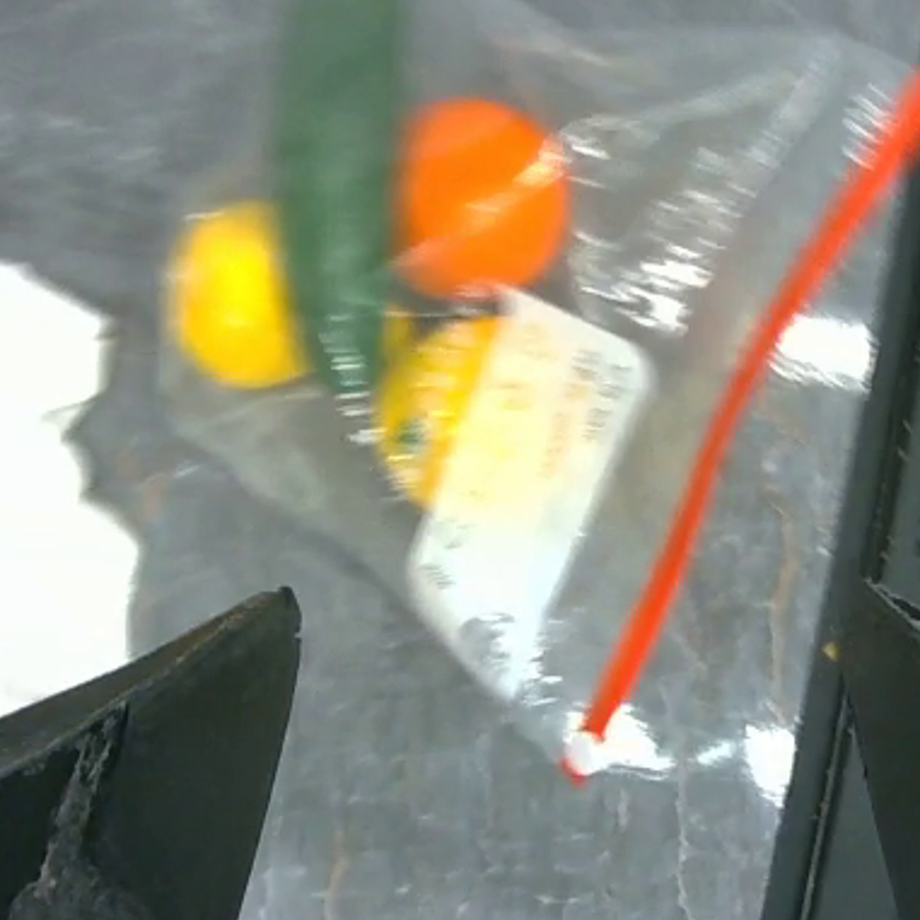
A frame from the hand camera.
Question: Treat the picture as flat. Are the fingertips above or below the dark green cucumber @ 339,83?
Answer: In the picture, the fingertips are below the dark green cucumber @ 339,83.

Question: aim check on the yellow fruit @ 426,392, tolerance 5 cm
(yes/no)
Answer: No

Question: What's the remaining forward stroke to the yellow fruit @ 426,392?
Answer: The yellow fruit @ 426,392: 15.3 cm.

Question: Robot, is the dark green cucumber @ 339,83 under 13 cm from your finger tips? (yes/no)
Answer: No

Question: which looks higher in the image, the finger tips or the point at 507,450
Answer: The point at 507,450 is higher in the image.

